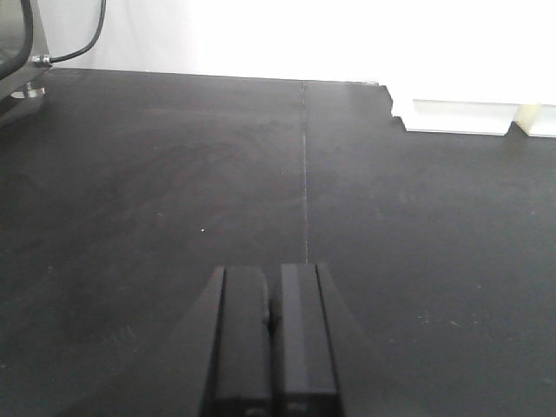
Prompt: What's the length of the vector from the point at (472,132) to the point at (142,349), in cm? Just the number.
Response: 48.9

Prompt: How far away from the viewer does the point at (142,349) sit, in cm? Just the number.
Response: 28.0

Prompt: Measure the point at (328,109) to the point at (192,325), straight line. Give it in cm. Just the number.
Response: 58.0

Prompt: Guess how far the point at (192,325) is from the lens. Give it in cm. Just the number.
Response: 8.6

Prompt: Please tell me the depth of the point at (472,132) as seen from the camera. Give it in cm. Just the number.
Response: 57.0

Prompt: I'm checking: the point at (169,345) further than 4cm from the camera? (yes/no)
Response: yes

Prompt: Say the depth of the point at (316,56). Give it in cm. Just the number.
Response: 73.7

